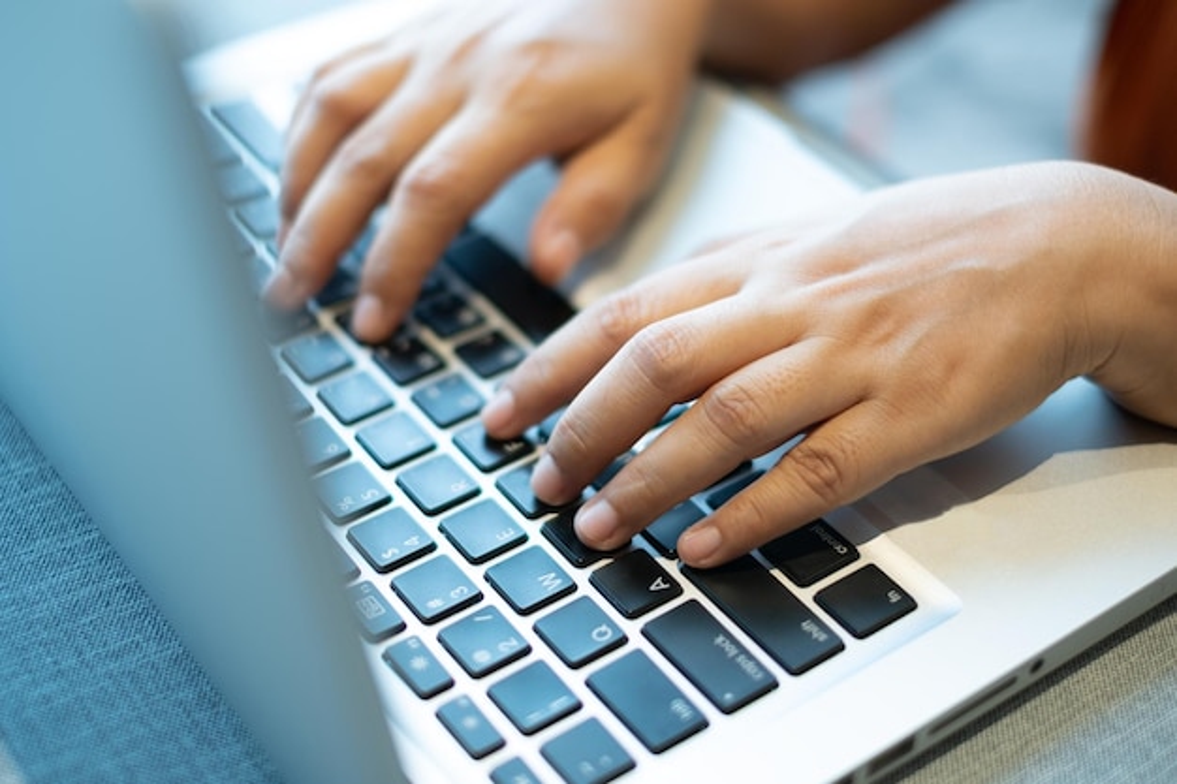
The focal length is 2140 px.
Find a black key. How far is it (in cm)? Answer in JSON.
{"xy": [768, 613], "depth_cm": 47.9}
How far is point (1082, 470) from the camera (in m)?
0.517
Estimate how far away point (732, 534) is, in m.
0.488
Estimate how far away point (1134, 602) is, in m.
0.491
